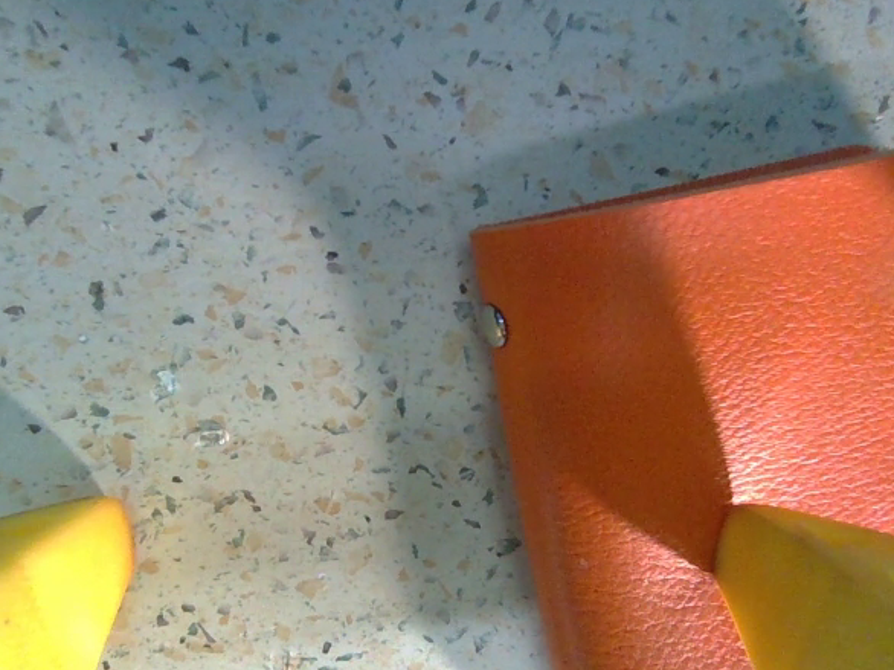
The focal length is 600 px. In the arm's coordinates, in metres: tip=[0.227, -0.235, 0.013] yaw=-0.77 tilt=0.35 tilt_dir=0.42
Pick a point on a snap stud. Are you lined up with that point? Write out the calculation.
Snap stud: at (495, 327)
Where the gripper would land: (418, 515)
Gap right in the image ≈ 0.010 m
Gap up in the image ≈ 0.035 m
Image right, in the arm's axes = (cos(yaw), sin(yaw)) = (cos(-0.77), sin(-0.77)) = (0.718, -0.696)
Image up, in the arm's axes = (-sin(yaw), cos(yaw)) = (0.696, 0.718)
Move = gap right × image right + gap up × image up = 0.010 × (0.718, -0.696) + 0.035 × (0.696, 0.718) = (0.032, 0.018) m
Goal = tip + move = (0.227, -0.235) + (0.032, 0.018) = (0.259, -0.217) m
Length of the move = √(0.032² + 0.018²) = 0.037 m
Lined up (within 0.02 m)? 0.037 ≥ 0.02, so no
